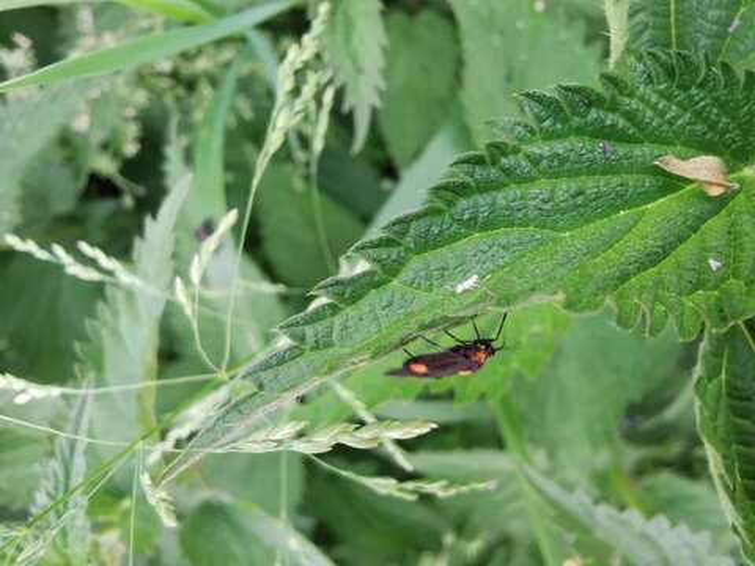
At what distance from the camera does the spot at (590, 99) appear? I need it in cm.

Around 15.0 cm

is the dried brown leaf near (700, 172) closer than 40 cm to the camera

Yes

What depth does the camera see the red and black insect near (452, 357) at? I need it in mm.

Around 162 mm

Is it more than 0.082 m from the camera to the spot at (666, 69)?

Yes

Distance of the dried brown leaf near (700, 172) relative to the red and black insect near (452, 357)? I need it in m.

Around 0.034 m

